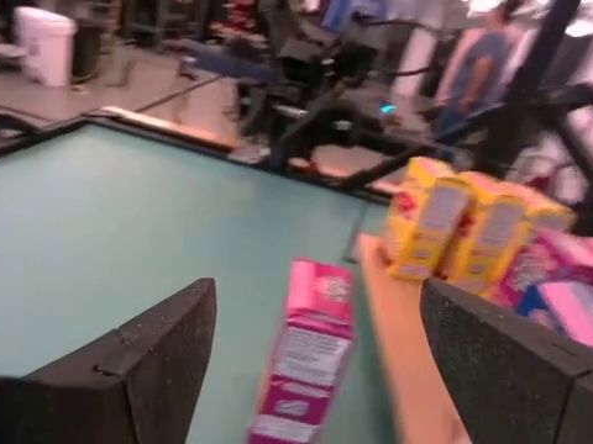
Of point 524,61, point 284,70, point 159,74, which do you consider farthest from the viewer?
point 159,74

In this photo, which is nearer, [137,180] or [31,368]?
[31,368]

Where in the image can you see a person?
(478, 74)

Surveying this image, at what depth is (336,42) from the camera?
0.551 meters

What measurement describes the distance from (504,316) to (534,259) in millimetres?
284

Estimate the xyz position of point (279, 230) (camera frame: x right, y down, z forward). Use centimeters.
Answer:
(-2.5, 1.2, 58.2)

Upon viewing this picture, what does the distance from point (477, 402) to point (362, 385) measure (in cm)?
29.8

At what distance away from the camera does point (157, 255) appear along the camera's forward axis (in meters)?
0.444

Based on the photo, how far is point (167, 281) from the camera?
41.0cm

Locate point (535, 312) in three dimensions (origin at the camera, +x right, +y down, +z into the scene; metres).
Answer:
(0.137, 0.052, 0.231)

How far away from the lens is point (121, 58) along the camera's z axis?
524.3 centimetres

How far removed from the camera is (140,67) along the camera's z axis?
203.11 inches

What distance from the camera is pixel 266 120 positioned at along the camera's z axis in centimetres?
57.0

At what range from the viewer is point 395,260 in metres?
0.440

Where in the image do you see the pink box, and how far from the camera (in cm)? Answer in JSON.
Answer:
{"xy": [310, 352], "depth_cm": 22.5}

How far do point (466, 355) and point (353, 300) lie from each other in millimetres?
395

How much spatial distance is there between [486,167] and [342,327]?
0.586 m

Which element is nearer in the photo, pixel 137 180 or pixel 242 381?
pixel 242 381

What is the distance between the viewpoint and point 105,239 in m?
0.443
